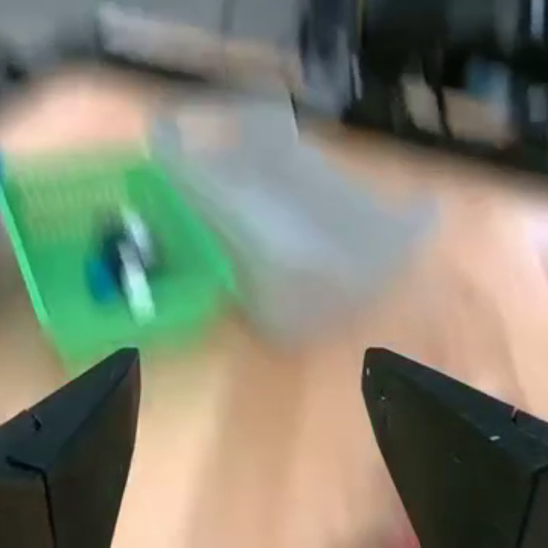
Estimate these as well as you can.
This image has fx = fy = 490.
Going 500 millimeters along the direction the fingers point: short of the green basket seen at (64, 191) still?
No
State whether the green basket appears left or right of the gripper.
Left
